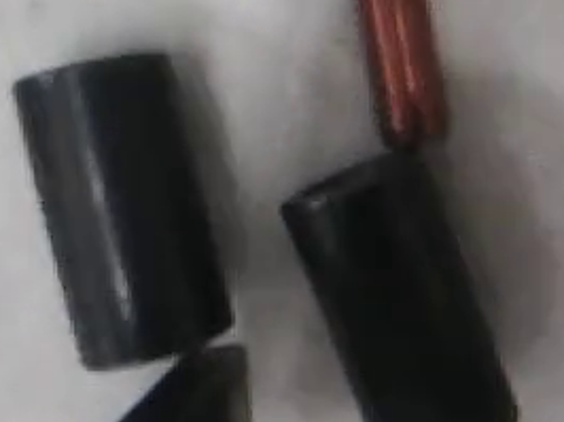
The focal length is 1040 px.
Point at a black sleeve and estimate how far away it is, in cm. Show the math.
Location: (399, 310)
Edges: (334, 342), (473, 288)
Size in the image = √((473 − 334)² + (342 − 288)²) = 149 px
Physical size ≈ 1.8 cm
Depth = focal length × physical size ÷ size in the image = 1040 × 1.8 ÷ 149 = 12.6 cm
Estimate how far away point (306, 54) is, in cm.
13.6
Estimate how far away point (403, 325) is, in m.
0.123
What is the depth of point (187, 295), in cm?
12.5
